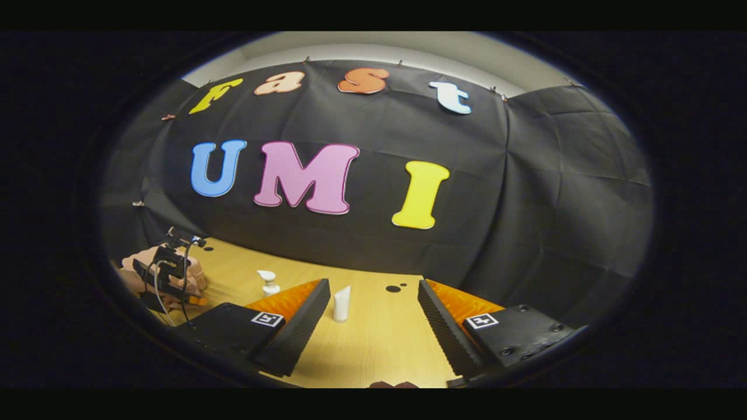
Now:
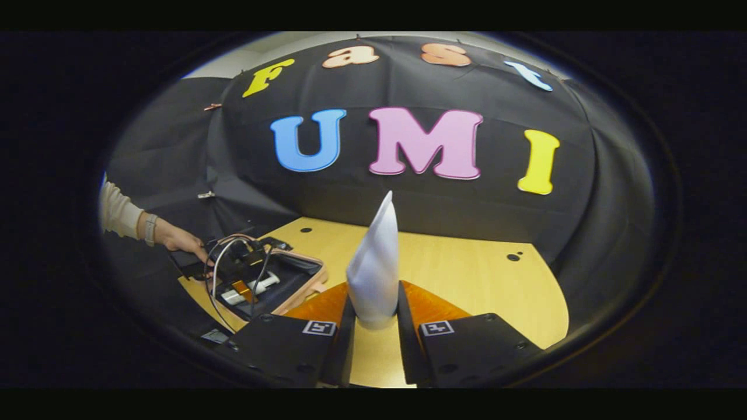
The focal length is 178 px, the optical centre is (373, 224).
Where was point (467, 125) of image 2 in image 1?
[341, 159]
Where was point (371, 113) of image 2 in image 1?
[263, 146]
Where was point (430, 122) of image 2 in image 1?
[309, 157]
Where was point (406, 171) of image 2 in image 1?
[282, 204]
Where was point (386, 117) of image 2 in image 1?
[273, 151]
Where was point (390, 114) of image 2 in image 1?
[277, 148]
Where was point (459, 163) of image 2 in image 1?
[329, 197]
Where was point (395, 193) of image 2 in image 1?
[275, 223]
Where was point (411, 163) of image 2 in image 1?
[286, 196]
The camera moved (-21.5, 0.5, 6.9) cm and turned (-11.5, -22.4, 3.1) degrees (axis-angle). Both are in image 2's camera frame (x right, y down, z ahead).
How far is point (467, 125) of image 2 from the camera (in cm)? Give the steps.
Same point in image 1: (341, 159)
Lens distortion: too large to triangulate
Depth by eye ≈ 41.1 cm
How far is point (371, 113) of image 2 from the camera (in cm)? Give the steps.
Same point in image 1: (263, 146)
Lens distortion: too large to triangulate
Depth by eye ≈ 47.9 cm
